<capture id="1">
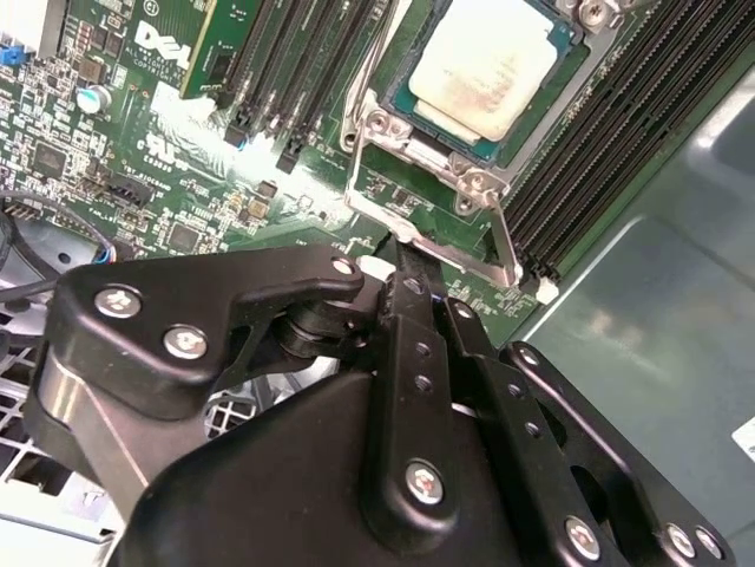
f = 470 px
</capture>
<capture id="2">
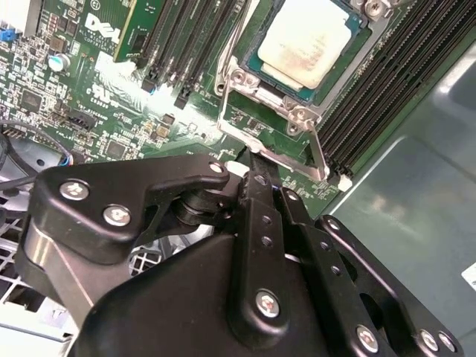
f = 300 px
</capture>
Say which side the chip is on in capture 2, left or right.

left

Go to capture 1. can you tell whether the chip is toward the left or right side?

left

